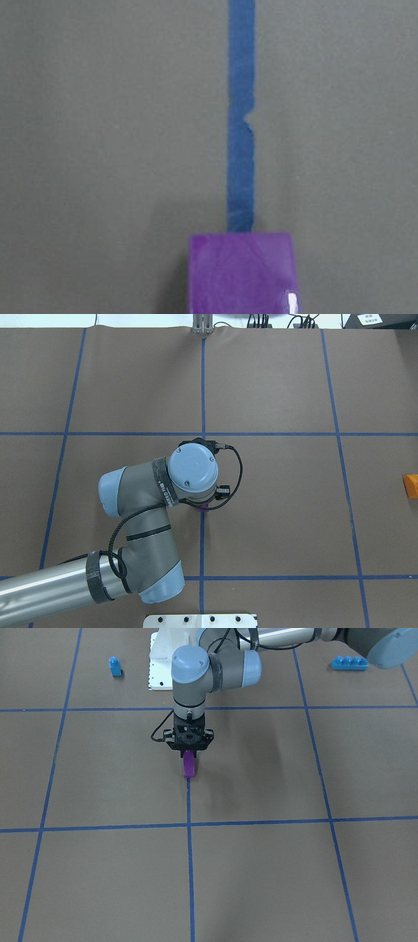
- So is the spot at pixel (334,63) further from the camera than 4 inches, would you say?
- Yes
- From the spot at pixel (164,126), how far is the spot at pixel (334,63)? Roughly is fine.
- Roughly 3 inches
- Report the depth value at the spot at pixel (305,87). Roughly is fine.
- Roughly 8 inches
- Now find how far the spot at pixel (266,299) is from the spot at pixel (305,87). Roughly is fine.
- Roughly 3 inches
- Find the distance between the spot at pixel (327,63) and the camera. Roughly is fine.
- Roughly 8 inches
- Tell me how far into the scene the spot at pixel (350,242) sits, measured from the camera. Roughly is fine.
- Roughly 8 inches
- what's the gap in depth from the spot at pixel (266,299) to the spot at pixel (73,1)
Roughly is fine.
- Roughly 2 inches
